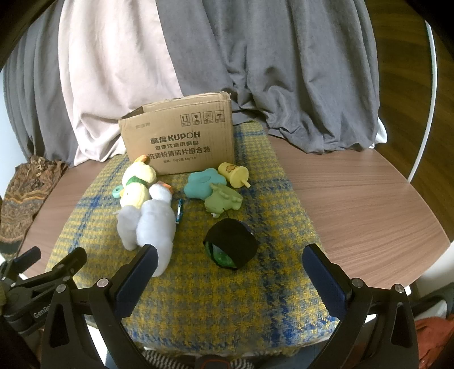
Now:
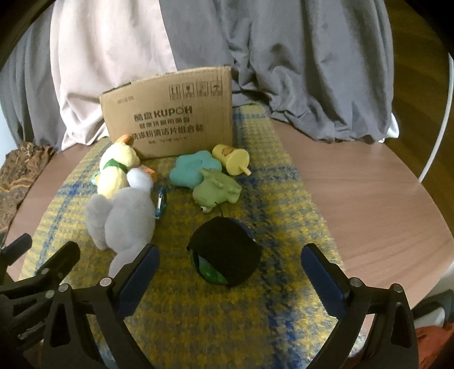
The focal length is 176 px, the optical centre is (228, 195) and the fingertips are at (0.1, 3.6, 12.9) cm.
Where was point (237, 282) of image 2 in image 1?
[241, 265]
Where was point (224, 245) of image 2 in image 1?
[231, 237]
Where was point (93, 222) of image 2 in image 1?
[127, 226]
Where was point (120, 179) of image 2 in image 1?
[143, 193]
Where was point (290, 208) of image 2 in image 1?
[282, 212]
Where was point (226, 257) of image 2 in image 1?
[233, 245]
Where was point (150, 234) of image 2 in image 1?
[173, 235]
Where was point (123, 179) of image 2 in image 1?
[146, 193]
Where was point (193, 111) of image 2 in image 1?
[201, 136]
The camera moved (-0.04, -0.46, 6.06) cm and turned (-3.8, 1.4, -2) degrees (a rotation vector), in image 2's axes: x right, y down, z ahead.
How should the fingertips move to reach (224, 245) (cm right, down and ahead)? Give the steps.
In image 1: (231, 237)
Lens distortion: small
Corrected for the turn = (231, 237) rotated by (3.8, -1.4, 2) degrees = (225, 225)
Disparity in y = 225 − 245 = -20 px
Pixels from centre = 225 − 195 = 30 px
Depth = (focal length × move down − pixels from centre × move ahead) ÷ disparity = (176 × (-0.46) − 30 × 6.06) ÷ (-20) = (-80.96 − 181.8) ÷ (-20) = -262.76 ÷ (-20) = 13.1 cm
Right of the camera = (x − centre x) × depth ÷ focal length = (224 − 228) × 13.1 ÷ 176 = -0.3 cm
Down from the camera = (y − centre y) × depth ÷ focal length = (245 − 195) × 13.1 ÷ 176 = 3.7 cm
Offset = (right, down, depth) − fingertips = (-0.3, 3.7, 13.1) − (0.1, 3.6, 12.9) = (-0.4, 0.1, 0.2) cm
Between the fingers? yes
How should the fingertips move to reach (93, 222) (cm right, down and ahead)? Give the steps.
In image 1: (127, 226)
Lens distortion: too large to triangulate
Depth by eye ≈ 14.7 cm
Right of the camera ≈ -14.5 cm
Down from the camera ≈ 2.9 cm
Offset = (right, down, depth) − fingertips = (-14.5, 2.9, 14.7) − (0.1, 3.6, 12.9) = (-14.6, -0.7, 1.8) cm
Between the fingers? no
